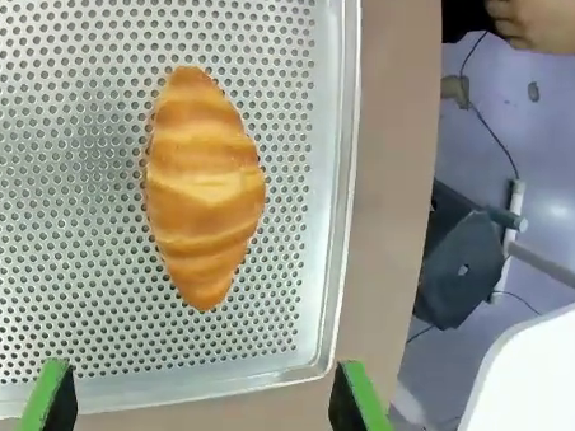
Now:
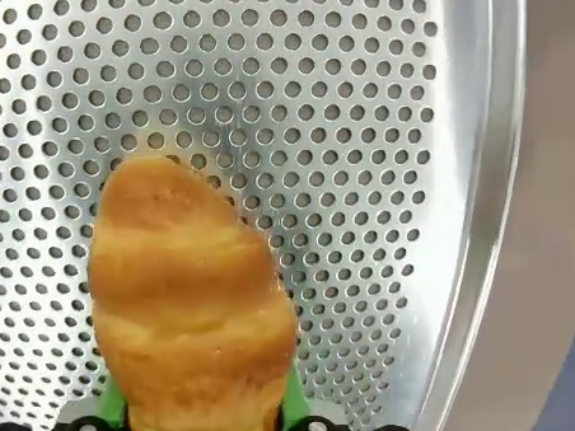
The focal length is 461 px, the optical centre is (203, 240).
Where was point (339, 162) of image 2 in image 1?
[268, 85]
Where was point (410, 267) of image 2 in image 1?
[309, 147]
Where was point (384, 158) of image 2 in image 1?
[291, 85]
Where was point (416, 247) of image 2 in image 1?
[312, 134]
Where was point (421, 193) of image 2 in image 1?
[312, 105]
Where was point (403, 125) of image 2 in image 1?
[300, 68]
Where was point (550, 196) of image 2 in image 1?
[388, 111]
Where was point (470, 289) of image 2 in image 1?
[345, 159]
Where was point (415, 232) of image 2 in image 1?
[310, 126]
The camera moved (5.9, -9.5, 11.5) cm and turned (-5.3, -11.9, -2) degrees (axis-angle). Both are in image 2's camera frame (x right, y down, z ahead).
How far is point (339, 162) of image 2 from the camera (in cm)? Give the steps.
Same point in image 1: (268, 85)
Lens distortion: too large to triangulate
Estimated depth: about 13.8 cm
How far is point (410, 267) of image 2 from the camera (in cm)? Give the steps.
Same point in image 1: (309, 147)
Lens distortion: too large to triangulate
Estimated depth: about 15.6 cm
